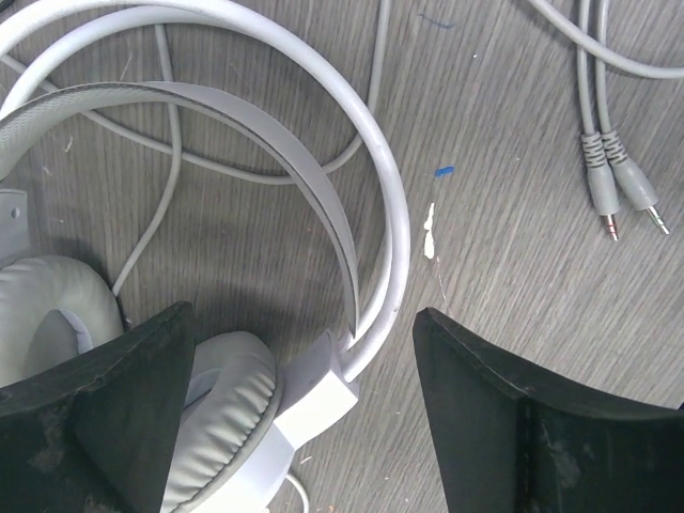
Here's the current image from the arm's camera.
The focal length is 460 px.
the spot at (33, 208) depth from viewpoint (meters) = 0.217
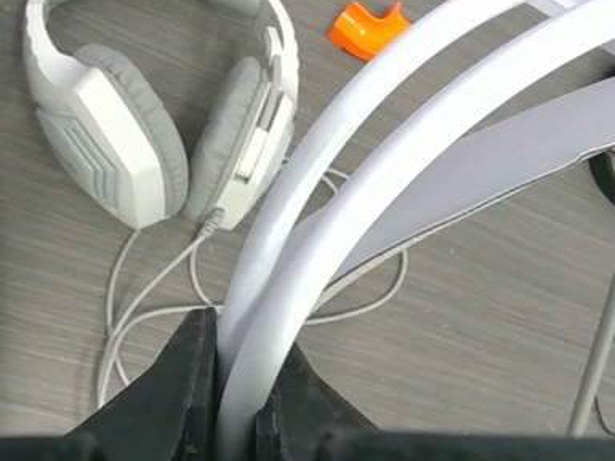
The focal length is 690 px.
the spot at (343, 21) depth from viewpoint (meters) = 0.571
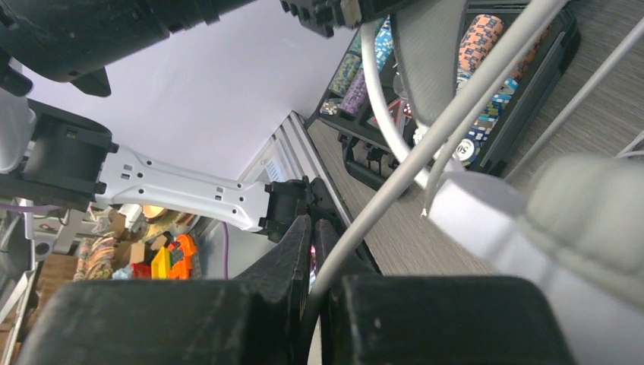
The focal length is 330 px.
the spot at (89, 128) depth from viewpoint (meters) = 0.354
